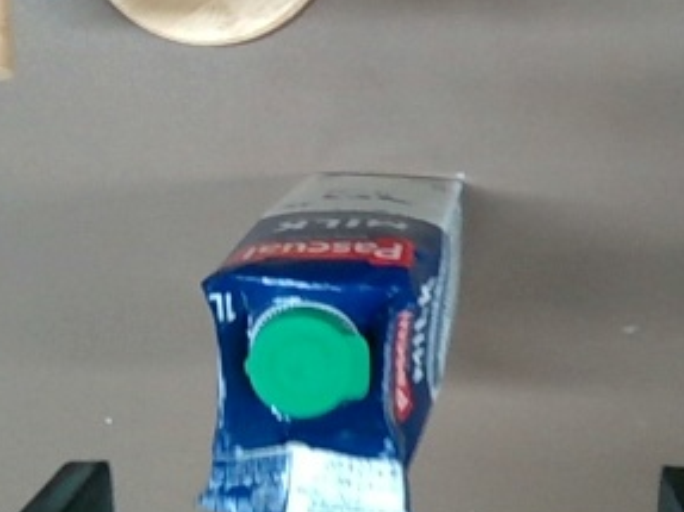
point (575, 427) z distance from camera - 19 inches
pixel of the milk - (330, 363)
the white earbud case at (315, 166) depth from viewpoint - White earbud case not visible
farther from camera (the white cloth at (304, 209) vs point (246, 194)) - Not in the image
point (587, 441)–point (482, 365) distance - 3 inches
